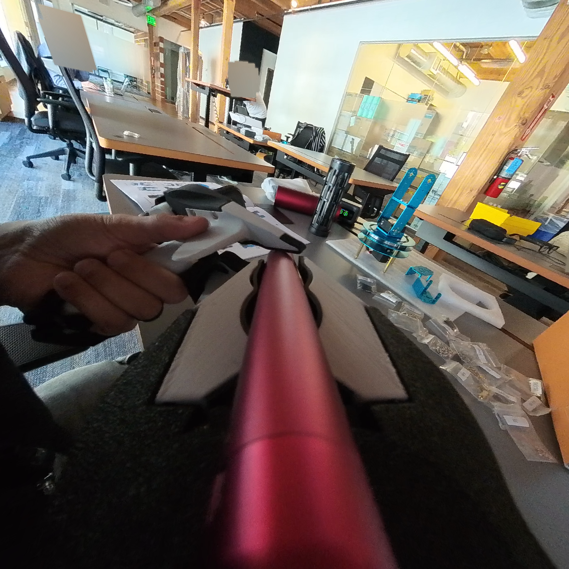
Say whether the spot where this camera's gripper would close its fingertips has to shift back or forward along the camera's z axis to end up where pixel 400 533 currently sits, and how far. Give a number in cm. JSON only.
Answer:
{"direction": "back", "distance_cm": 11.3}

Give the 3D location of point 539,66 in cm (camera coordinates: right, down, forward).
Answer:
(186.5, -159.6, 174.6)

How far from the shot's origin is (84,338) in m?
0.170

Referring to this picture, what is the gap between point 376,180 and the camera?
192.6 centimetres

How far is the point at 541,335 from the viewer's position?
1.452 ft

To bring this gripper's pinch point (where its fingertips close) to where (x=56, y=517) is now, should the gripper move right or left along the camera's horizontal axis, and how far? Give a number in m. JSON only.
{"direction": "left", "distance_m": 0.041}

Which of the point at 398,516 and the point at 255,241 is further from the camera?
the point at 255,241

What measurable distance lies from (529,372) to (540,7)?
4363mm

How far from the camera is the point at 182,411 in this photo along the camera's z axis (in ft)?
0.198

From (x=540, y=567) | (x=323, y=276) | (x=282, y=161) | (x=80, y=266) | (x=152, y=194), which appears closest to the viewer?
(x=540, y=567)

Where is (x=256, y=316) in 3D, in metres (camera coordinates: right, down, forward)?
(-0.009, 0.011, 0.079)

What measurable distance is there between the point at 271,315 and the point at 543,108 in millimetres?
3015

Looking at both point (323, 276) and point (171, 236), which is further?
point (171, 236)

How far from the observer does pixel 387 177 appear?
2422mm

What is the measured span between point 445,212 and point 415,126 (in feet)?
11.412

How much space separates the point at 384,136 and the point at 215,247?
17.341 ft

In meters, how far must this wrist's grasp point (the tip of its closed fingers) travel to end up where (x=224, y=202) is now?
0.060

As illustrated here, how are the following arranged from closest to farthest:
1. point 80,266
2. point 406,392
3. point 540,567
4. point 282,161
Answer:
1. point 540,567
2. point 406,392
3. point 80,266
4. point 282,161

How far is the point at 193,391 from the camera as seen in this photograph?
0.212 ft

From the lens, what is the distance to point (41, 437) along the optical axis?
209 millimetres

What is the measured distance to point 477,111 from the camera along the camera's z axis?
10.798 feet

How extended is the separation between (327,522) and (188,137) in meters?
1.651

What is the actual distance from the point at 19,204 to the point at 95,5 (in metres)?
5.877

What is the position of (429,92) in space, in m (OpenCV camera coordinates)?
(2.243, -2.972, 3.691)

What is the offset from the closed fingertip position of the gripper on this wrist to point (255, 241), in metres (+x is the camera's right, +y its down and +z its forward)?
(-0.019, -0.014, 0.009)

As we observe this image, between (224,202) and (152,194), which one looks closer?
(224,202)

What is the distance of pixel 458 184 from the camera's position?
2.239 meters
